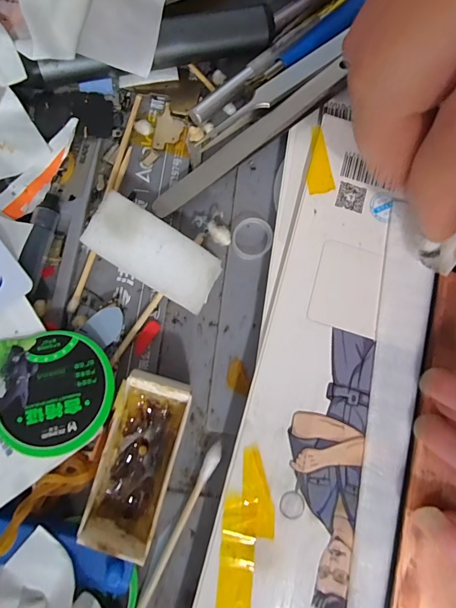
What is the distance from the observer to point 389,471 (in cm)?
12.9

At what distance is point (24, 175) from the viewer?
0.130m

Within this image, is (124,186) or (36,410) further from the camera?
(124,186)

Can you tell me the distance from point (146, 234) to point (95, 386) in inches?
2.07

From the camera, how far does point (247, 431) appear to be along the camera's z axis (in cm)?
12.6

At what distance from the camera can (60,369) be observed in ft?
0.396

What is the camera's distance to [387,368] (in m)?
0.131

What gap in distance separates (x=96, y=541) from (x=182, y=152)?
0.439 feet

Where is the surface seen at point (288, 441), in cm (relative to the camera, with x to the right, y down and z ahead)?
(1.9, 4.3, 12.7)

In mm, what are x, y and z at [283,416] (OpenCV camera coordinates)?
(18, 35, 128)

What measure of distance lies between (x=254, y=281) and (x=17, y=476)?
0.099 m

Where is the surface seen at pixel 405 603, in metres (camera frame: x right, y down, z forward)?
(0.051, 0.086, 0.126)

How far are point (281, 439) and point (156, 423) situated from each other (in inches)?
1.61

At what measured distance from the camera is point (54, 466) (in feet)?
0.392

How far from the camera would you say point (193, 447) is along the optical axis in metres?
0.136

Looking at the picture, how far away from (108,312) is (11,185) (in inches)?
2.44

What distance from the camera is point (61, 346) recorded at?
0.122m

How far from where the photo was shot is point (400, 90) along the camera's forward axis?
0.272ft

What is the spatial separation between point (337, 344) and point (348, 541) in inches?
2.30
